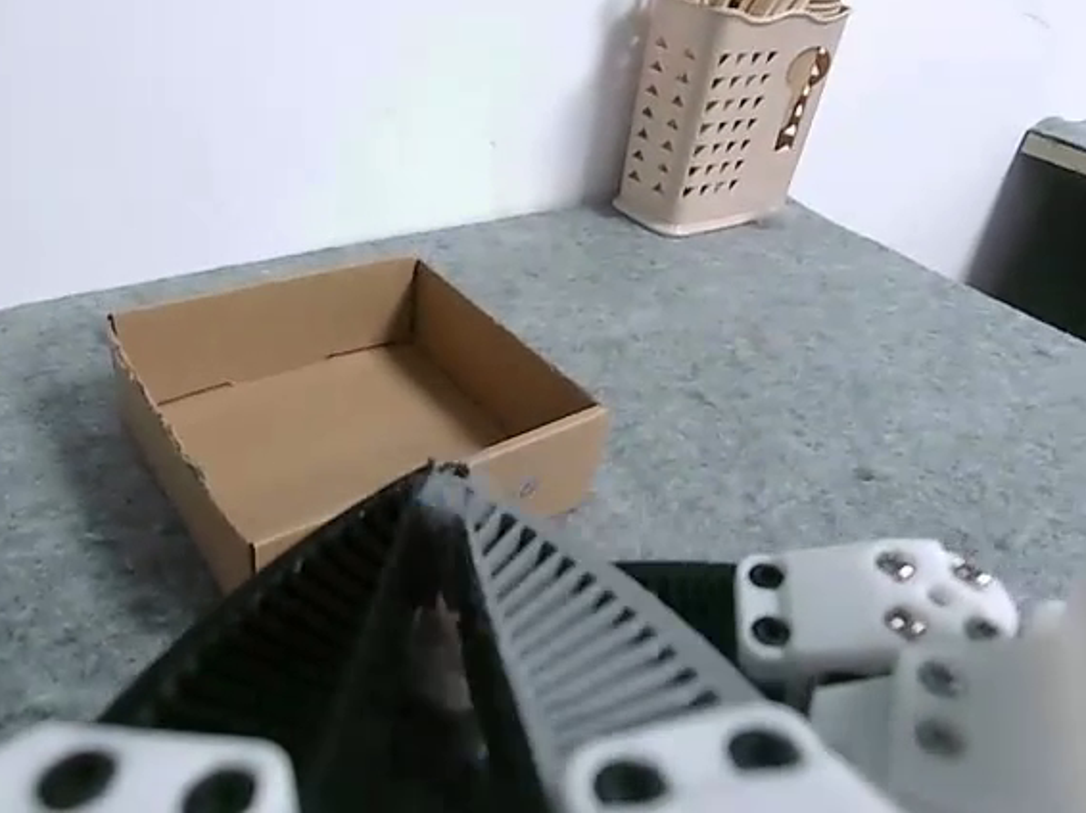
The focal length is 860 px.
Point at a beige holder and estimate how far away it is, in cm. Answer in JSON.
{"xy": [730, 79], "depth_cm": 56.1}
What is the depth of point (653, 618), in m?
0.09
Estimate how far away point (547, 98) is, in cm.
58.4
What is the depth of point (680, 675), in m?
0.08
